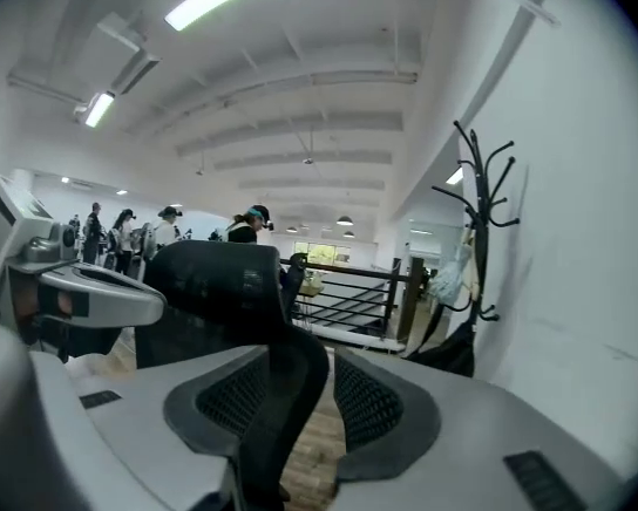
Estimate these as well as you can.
the spot at pixel column 347, row 305 distance to camera:
8.4 ft
depth of the spot at pixel column 347, row 97:
7.0 ft
range to the spot at pixel column 350, row 339:
7.3 ft
